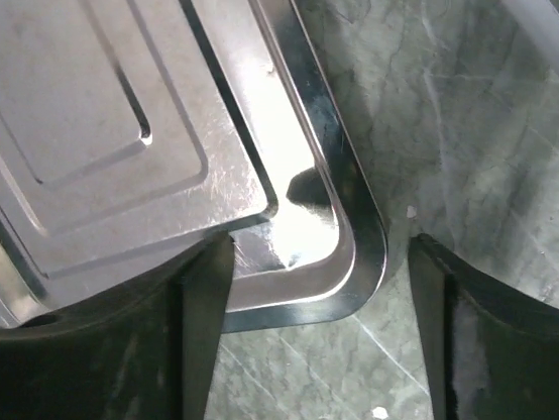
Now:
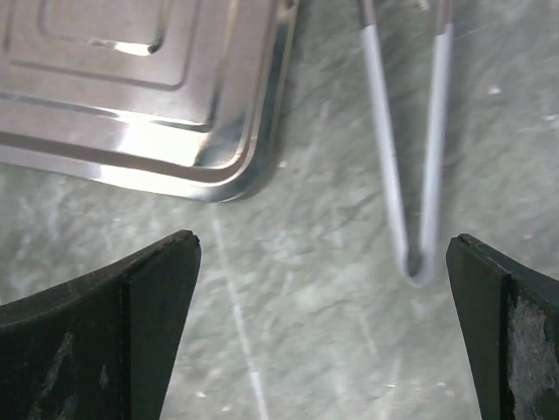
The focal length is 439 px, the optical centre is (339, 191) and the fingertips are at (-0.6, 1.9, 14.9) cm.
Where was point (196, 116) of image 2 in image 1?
[251, 199]
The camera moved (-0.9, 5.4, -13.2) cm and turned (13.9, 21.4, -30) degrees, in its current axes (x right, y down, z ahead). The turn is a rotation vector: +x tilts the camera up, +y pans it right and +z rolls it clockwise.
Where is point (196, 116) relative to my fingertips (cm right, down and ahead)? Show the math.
In image 1: (251, 199)
Lens distortion: small
Corrected for the turn = (251, 199) rotated by (-13.9, -21.4, 30) degrees = (39, 212)
Parallax in x = 39 - 196 = -157 px
Pixels from centre = 39 - 339 = -300 px
Depth = (focal length * move right - pixels from centre * move ahead) / parallax = (439 * (-0.9) - (-300) * (-13.2)) / (-157) = (-395.1 - 3960) / (-157) = -4355.1 / (-157) = 27.7 cm
Right of the camera = (x - centre x) * depth / focal length = (196 - 339) * 27.7 / 439 = -9.0 cm
Down from the camera = (y - centre y) * depth / focal length = (116 - 191) * 27.7 / 439 = -4.7 cm
From the fingertips = (right, down, depth) - fingertips = (-9.0, -4.7, 27.7) - (-0.6, 1.9, 14.9) = (-8.4, -6.6, 12.8) cm
Between the fingers? no
